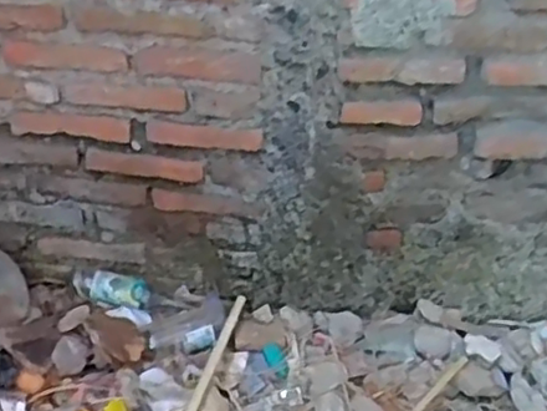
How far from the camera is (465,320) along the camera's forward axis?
1.61 m

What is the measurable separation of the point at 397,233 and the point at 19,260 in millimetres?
766

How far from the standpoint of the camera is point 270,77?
1.35 m

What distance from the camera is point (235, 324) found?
149.8cm

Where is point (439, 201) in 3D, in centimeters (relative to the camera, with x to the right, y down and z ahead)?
(32.3, -0.8, 150.1)

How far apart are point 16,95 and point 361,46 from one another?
62.9 cm

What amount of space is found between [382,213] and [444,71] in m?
0.30

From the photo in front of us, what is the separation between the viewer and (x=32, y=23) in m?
1.36

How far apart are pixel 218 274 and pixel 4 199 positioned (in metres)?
0.45

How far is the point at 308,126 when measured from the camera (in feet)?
4.59

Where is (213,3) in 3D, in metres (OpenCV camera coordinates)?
(-0.101, -0.337, 1.300)

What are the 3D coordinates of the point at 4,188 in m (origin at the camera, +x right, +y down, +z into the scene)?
(-0.526, -0.033, 1.538)

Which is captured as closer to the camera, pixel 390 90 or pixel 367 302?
pixel 390 90

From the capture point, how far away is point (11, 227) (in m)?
1.61

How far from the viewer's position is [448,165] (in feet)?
4.88

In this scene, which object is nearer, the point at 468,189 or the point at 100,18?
the point at 100,18

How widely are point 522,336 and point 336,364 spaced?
39.8cm

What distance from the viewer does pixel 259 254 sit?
153.1 centimetres

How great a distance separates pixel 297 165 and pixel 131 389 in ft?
1.62

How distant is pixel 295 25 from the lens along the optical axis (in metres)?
1.30
